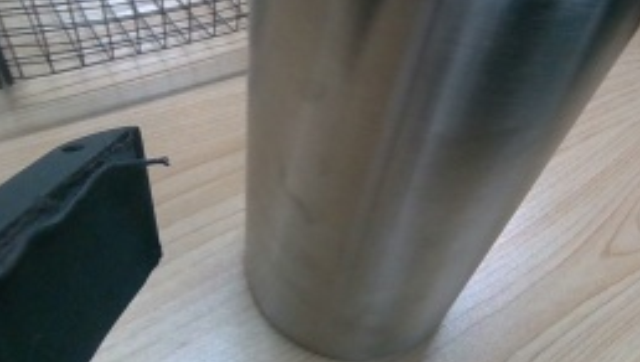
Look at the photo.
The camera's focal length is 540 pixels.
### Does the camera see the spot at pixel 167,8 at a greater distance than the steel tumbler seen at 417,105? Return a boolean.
True

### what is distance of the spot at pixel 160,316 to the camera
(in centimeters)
20.1cm.

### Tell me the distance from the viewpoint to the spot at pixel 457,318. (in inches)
8.2in.

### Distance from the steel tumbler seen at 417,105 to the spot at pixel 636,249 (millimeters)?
190mm.

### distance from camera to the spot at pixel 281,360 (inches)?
7.7in.

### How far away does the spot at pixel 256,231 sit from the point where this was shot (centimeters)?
17.3cm.

